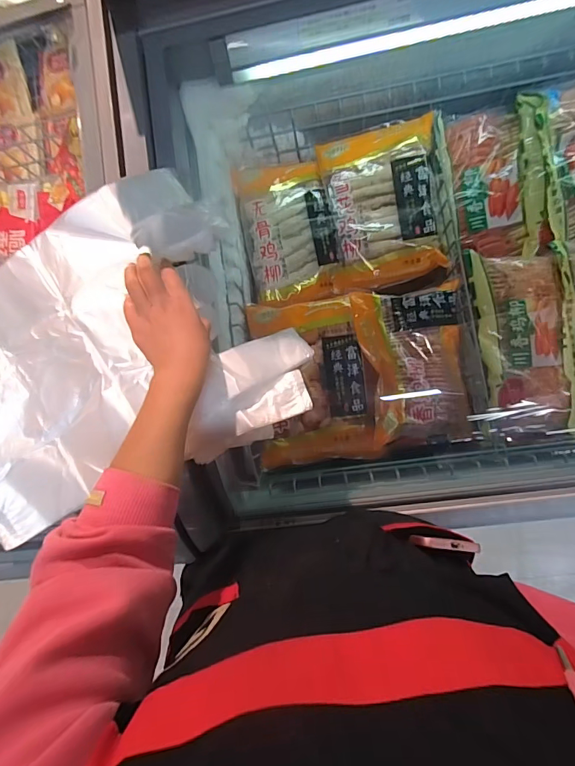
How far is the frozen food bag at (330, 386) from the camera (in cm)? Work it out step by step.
Edge pixels: (319, 300), (337, 460)
Physical span ≈ 30.2 cm
Span in pixels = √((337 - 319)² + (460 - 300)²) = 161 px
Focal length ≈ 420 px
Distance = focal length × physical span / span in pixels = 420 × 30.2 / 161 = 78.8 cm
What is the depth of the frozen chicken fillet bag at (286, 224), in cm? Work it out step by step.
Edge pixels: (276, 165), (303, 301)
Physical span ≈ 28.3 cm
Span in pixels = √((303 - 276)² + (301 - 165)²) = 139 px
Distance = focal length × physical span / span in pixels = 420 × 28.3 / 139 = 85.5 cm
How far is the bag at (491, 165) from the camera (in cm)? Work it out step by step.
Edge pixels: (520, 95), (534, 255)
Physical span ≈ 30.9 cm
Span in pixels = √((534 - 520)² + (255 - 95)²) = 161 px
Distance = focal length × physical span / span in pixels = 420 × 30.9 / 161 = 80.6 cm
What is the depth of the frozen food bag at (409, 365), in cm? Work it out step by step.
Edge pixels: (403, 295), (423, 444)
Physical span ≈ 28.3 cm
Span in pixels = √((423 - 403)² + (444 - 295)²) = 150 px
Distance = focal length × physical span / span in pixels = 420 × 28.3 / 150 = 79.2 cm
